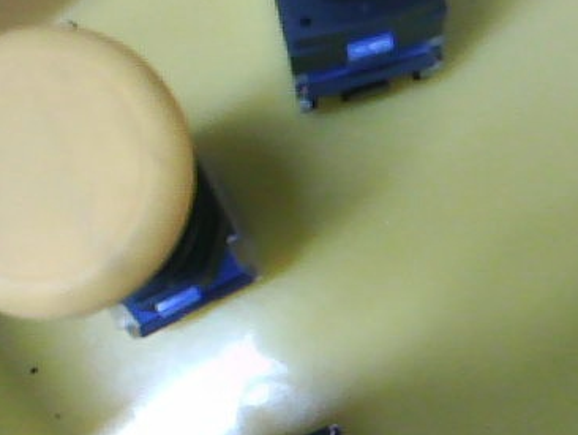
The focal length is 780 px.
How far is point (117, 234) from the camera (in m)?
0.10
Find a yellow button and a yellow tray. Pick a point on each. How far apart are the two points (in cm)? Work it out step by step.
Yellow button: at (48, 162), depth ≈ 10.0 cm
Yellow tray: at (518, 249), depth ≈ 16.6 cm
Gap across the image ≈ 8.2 cm
Depth gap = 16.6 - 10.0 = 6.6 cm
Total distance = √(gap across the image² + depth gap²) = √(8.2² + 6.6²) = 10.5 cm
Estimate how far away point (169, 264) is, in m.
0.13
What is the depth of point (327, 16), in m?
0.13
